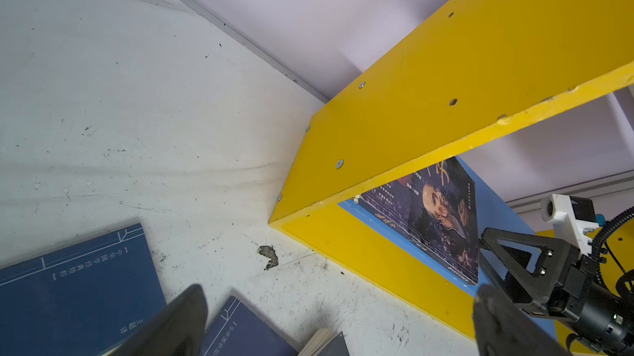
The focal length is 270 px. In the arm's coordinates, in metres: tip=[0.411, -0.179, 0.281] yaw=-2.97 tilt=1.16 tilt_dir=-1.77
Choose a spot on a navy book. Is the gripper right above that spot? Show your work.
Navy book: at (53, 310)
Where the gripper would land: (167, 322)
Error right in the picture ≈ -0.085 m
Error up in the picture ≈ 0.007 m
Picture right, in the arm's axes = (cos(yaw), sin(yaw)) = (cos(-2.97), sin(-2.97)) = (-0.985, -0.171)
Picture up, in the arm's axes = (-sin(yaw), cos(yaw)) = (0.171, -0.985)
Move = error right × picture right + error up × picture up = -0.085 × (-0.985, -0.171) + 0.007 × (0.171, -0.985) = (0.085, 0.008) m
Goal = tip + move = (0.411, -0.179) + (0.085, 0.008) = (0.496, -0.171) m
Distance to move = √(0.085² + 0.008²) = 0.085 m
Lined up (within 0.02 m)? 0.085 ≥ 0.02, so no
